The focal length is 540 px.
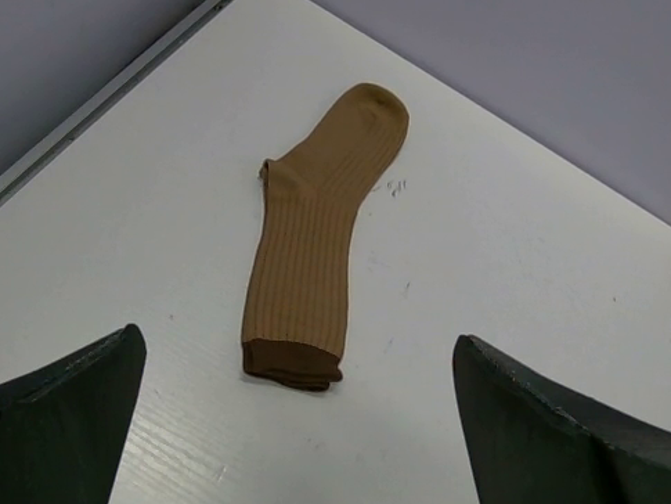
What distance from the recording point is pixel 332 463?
0.376 meters

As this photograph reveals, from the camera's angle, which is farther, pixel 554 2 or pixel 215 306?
pixel 554 2

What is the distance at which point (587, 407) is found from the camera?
94 mm

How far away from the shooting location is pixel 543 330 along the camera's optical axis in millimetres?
490

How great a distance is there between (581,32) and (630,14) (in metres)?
0.041

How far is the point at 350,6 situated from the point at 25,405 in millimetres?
595

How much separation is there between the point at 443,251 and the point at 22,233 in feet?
1.132

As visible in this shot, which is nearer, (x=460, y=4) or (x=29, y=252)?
(x=29, y=252)

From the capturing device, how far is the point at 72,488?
4.10 inches

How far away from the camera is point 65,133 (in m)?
0.458

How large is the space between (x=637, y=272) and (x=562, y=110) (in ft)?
0.607

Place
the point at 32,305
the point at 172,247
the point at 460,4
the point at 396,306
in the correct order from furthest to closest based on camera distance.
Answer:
the point at 460,4 > the point at 396,306 > the point at 172,247 > the point at 32,305

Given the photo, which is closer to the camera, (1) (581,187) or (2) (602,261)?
(2) (602,261)

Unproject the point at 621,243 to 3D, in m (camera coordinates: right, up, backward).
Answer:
(0.302, 0.009, -0.578)

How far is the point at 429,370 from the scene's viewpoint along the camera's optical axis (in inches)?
17.13

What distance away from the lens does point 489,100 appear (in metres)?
0.609

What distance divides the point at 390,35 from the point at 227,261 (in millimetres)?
335

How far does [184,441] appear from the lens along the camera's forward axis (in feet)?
1.156

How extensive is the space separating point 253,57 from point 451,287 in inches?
11.66

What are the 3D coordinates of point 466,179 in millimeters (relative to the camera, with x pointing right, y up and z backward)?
(132, 72, -552)

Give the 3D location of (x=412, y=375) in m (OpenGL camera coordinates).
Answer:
(0.061, -0.099, -0.428)

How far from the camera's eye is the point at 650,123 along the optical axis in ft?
1.800

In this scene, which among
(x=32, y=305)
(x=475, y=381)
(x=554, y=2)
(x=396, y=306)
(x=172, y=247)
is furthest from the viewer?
(x=554, y=2)
